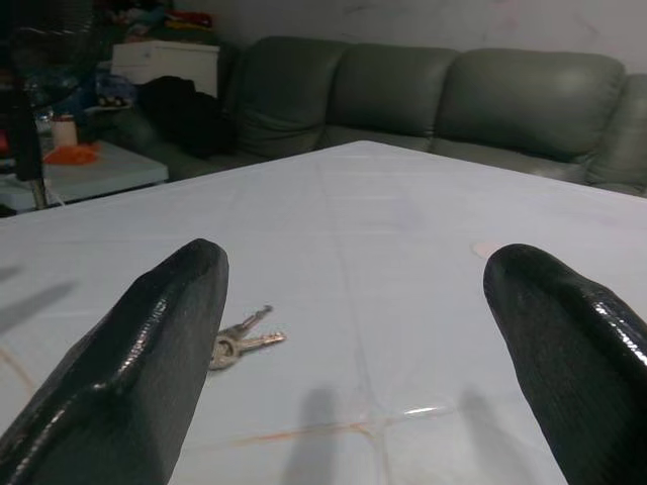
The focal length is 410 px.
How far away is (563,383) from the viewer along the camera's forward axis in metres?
0.07

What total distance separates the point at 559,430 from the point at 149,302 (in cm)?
7.5

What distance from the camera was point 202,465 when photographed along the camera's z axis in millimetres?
179

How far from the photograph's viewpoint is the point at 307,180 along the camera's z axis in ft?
1.96

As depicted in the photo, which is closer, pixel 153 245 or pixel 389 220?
pixel 153 245

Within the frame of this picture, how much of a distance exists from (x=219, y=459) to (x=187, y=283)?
14.1cm

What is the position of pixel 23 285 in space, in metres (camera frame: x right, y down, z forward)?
(-0.212, 0.032, 0.291)

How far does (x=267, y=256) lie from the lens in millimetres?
365

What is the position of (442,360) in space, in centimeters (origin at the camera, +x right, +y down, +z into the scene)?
(7.3, 7.4, 25.4)

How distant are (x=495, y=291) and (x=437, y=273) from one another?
0.882ft

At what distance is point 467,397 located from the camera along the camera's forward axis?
0.23 metres

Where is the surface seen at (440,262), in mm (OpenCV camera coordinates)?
(108, 21, 383)

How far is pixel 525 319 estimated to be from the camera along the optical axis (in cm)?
8.5

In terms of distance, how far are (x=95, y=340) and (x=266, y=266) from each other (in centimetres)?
28.5

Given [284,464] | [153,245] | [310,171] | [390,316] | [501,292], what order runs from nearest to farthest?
1. [501,292]
2. [284,464]
3. [390,316]
4. [153,245]
5. [310,171]

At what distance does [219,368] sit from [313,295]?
0.324 ft

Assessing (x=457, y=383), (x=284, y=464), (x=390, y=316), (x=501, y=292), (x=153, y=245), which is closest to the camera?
(x=501, y=292)

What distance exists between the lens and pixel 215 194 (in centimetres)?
50.4

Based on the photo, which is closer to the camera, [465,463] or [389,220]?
[465,463]

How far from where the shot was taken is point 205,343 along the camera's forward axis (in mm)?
86

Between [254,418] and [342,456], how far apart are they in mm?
47

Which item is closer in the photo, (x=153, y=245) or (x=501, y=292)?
(x=501, y=292)

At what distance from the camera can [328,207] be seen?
1.616 ft
